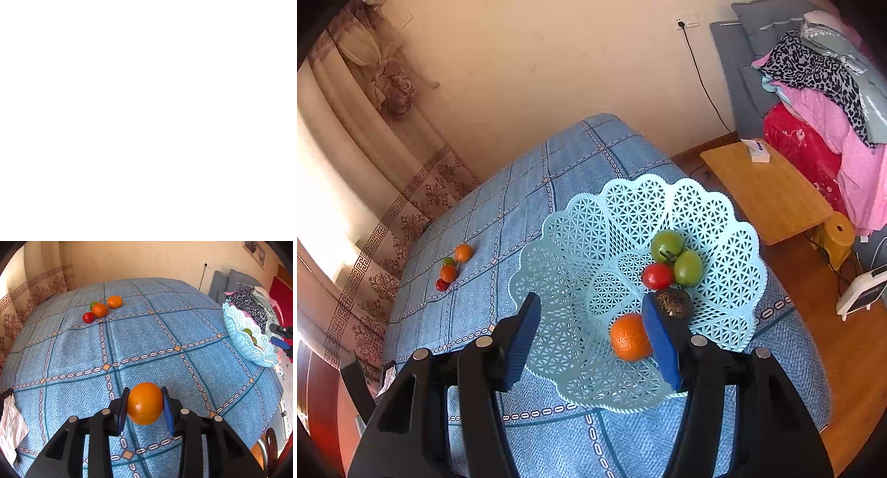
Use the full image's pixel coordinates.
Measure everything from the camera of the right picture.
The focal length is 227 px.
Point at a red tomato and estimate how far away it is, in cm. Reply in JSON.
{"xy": [657, 275], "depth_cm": 18.9}
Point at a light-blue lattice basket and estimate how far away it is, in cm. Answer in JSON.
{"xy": [576, 254], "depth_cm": 25.0}
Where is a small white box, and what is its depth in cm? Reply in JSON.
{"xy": [756, 149], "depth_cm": 73.2}
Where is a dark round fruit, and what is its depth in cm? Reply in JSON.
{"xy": [673, 303], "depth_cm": 16.6}
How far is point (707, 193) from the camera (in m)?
0.19
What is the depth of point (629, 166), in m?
0.34
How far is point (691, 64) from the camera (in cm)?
91.2
